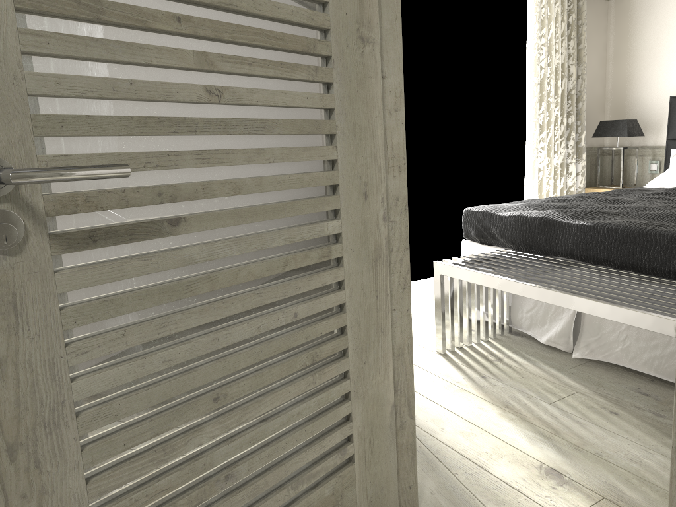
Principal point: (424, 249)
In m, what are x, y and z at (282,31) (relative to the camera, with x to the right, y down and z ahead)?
(-0.34, -0.52, 1.37)

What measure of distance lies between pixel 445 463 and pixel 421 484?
166 millimetres

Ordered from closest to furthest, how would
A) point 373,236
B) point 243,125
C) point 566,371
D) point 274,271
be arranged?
point 243,125 → point 274,271 → point 373,236 → point 566,371

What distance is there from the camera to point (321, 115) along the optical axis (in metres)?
1.50

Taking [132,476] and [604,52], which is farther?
[604,52]

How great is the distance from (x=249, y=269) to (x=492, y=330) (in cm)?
258

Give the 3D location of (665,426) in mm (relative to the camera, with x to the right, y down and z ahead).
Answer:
(1059, 777, 2534)

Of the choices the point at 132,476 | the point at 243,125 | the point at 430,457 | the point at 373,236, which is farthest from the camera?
the point at 430,457

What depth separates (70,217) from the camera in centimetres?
101

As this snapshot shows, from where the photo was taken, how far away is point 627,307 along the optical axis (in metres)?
2.38

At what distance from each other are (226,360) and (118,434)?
0.26 metres

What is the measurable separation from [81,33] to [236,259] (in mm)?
530

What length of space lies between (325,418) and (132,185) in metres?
0.80

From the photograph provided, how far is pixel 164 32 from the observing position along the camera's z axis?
1119 mm

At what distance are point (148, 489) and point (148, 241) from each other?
1.62ft

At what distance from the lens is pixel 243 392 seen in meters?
1.33

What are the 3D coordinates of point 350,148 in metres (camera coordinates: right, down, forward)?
(-0.20, -0.27, 1.57)

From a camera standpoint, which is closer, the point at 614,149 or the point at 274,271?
the point at 274,271

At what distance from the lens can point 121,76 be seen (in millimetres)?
1060

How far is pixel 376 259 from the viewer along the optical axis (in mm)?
1707

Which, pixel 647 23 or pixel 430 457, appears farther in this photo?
pixel 647 23

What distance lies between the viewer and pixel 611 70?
20.7 ft

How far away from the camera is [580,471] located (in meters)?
2.21
